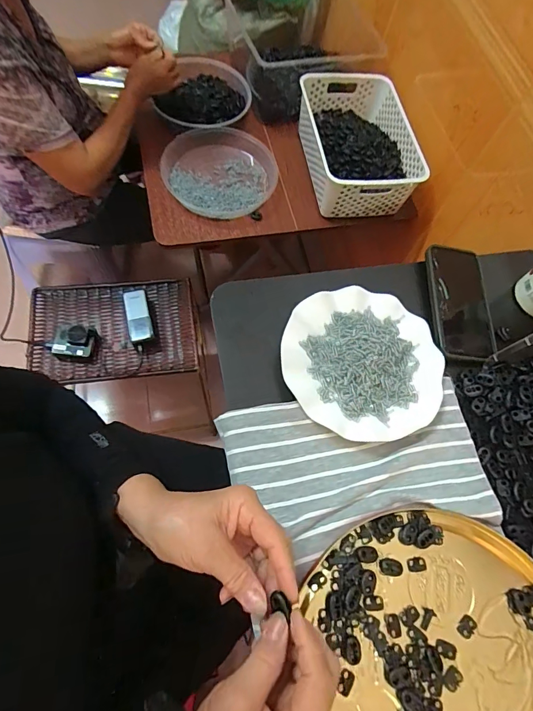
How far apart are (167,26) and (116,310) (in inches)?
51.19

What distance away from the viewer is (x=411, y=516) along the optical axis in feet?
1.309

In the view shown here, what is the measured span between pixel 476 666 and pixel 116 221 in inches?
39.58

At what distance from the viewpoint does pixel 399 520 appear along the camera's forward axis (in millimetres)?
394

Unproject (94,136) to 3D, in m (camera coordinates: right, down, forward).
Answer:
(-0.344, -0.436, 0.768)

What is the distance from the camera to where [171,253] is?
3.861ft

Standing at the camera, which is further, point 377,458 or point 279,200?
point 279,200

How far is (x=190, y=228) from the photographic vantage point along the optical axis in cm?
78.7

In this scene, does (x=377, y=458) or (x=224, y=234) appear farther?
(x=224, y=234)

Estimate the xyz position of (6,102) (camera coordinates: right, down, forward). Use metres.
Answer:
(-0.425, -0.413, 0.629)

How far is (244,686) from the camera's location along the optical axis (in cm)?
24.2

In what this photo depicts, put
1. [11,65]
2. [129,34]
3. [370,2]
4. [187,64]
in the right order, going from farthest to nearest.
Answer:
[370,2]
[187,64]
[129,34]
[11,65]

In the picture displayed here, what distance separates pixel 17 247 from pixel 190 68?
631 mm

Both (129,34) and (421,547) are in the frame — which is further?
(129,34)

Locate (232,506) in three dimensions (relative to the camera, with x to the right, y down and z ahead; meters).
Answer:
(-0.026, 0.116, 0.297)

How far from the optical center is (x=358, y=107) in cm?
89.4

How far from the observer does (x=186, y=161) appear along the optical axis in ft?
2.727

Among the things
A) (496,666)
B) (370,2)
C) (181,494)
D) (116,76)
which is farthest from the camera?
(116,76)

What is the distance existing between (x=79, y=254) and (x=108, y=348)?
0.341 metres

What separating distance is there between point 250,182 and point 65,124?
359 millimetres

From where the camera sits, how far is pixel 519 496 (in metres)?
0.411

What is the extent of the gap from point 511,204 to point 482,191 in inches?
2.82

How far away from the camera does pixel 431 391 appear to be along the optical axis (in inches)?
17.18
